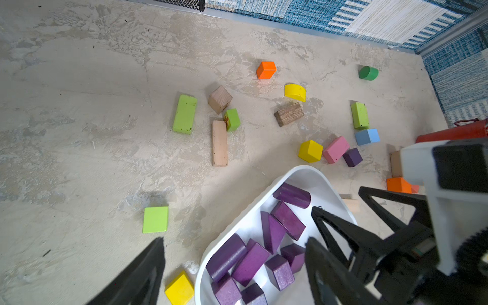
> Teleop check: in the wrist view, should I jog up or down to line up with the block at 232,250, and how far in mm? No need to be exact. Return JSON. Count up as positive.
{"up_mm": -141}
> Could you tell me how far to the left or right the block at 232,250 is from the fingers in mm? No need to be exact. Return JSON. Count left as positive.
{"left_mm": 4}
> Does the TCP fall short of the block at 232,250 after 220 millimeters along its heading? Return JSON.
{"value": false}
